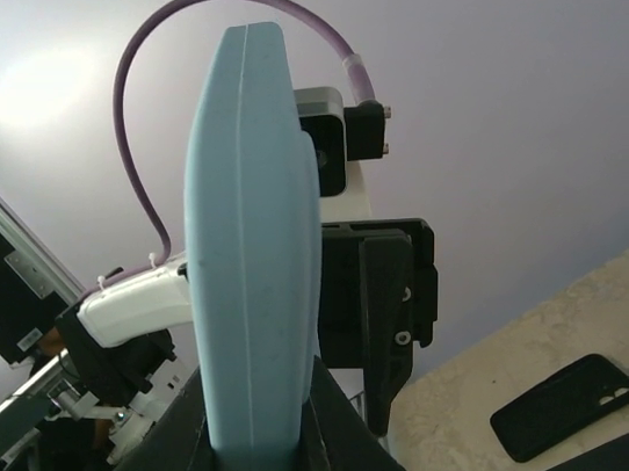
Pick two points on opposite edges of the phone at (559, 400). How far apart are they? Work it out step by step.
Physical size ≈ 7.0 cm
Opposite edges: (547, 380), (577, 431)
Apparent size = √((577 − 547)² + (431 − 380)²) = 59 px
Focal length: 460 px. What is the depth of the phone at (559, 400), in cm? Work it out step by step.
Depth = focal length × physical size ÷ apparent size = 460 × 7.0 ÷ 59 = 54.6 cm
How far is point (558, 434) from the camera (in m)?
0.484
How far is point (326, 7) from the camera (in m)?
0.657
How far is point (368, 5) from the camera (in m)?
0.649
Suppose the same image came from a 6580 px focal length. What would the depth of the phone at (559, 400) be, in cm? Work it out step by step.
Depth = focal length × physical size ÷ apparent size = 6580 × 7.0 ÷ 59 = 780.7 cm
